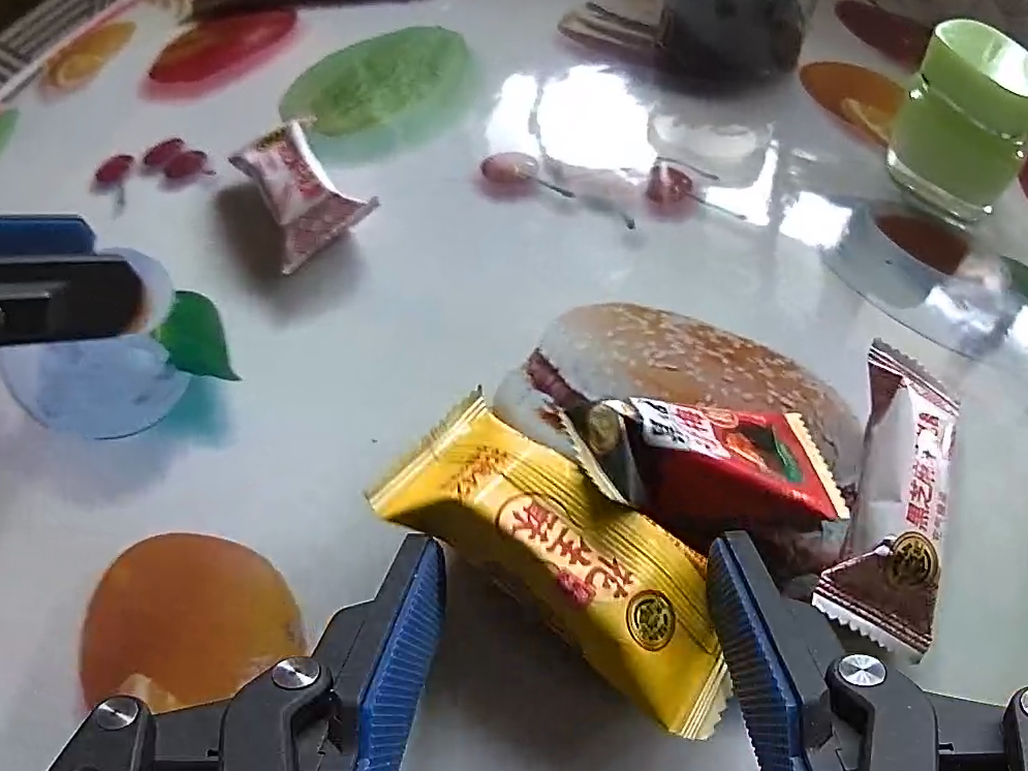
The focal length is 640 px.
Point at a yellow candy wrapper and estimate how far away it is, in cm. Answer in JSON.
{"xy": [616, 586], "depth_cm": 11.1}
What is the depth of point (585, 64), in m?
0.24
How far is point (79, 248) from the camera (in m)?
0.14
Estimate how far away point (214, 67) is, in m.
0.25
